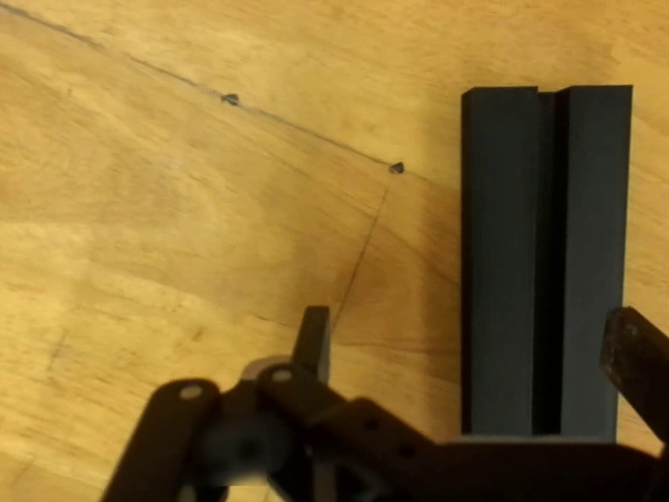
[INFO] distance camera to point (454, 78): 7.8 inches
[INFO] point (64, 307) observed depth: 8.1 inches
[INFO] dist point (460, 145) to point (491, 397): 4.1 inches
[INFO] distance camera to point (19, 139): 7.7 inches
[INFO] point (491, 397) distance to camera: 8.0 inches
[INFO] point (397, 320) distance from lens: 8.4 inches
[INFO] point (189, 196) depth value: 7.9 inches
